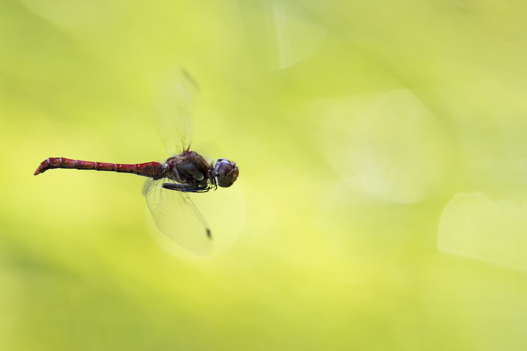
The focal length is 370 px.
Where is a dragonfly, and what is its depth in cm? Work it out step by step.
Position in the image: (172, 171)
Edge pixels: (164, 99), (200, 253)
Size in pixels = √((200 - 164)² + (253 - 99)²) = 158 px
True size ≈ 3.1 cm
Distance = focal length × true size / size in pixels = 370 × 3.1 / 158 = 7.3 cm
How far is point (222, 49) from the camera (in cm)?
8.0
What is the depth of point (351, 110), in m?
0.082
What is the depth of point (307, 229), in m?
0.073
